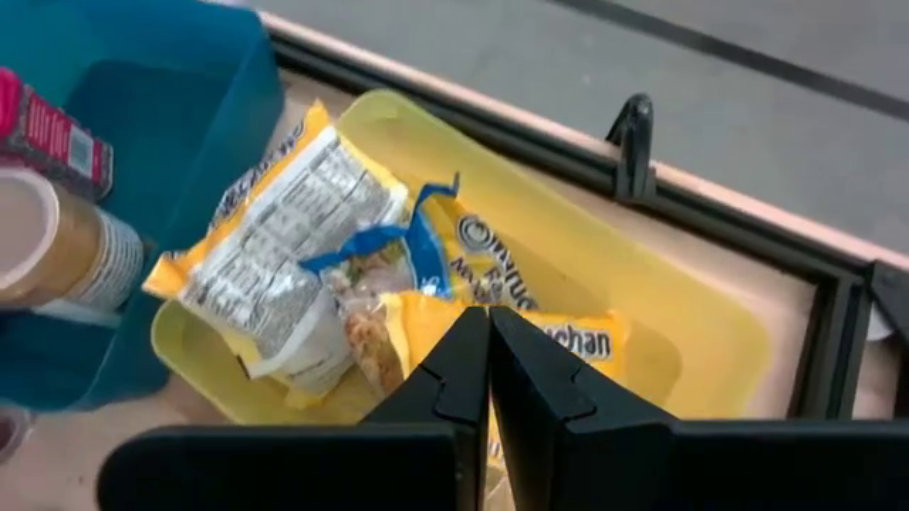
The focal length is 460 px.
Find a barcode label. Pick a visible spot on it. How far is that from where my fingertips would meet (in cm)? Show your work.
Where the fingertips would meet: pixel (497, 330), depth ~ 10.9 cm
Barcode label: pixel (80, 141), depth ~ 30.1 cm
Ahead = object depth - fingertip depth = 30.1 - 10.9 = 19.2 cm
Right of the fingertips ~ -25.5 cm
Down from the fingertips ~ -9.1 cm
Distance = sqrt(ahead**2 + right**2 + down**2) = sqrt(19.2**2 + (-25.5)**2 + (-9.1)**2) = 33.2 cm
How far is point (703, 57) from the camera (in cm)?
141.1
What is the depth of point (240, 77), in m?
0.277
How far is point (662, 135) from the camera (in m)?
1.302
